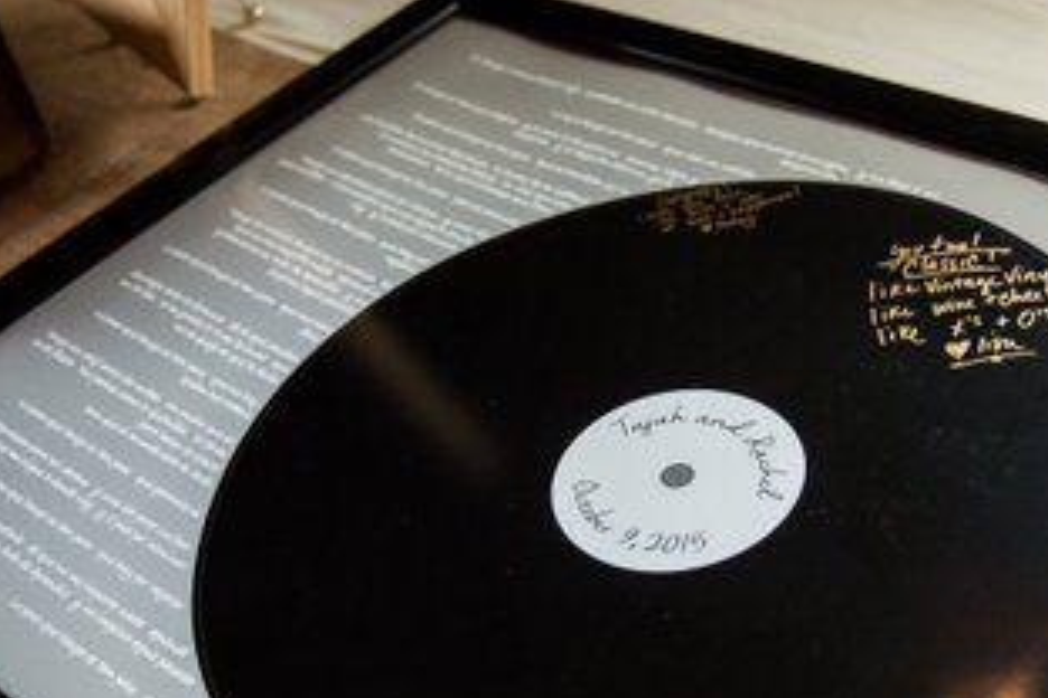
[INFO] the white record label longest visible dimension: 77 mm
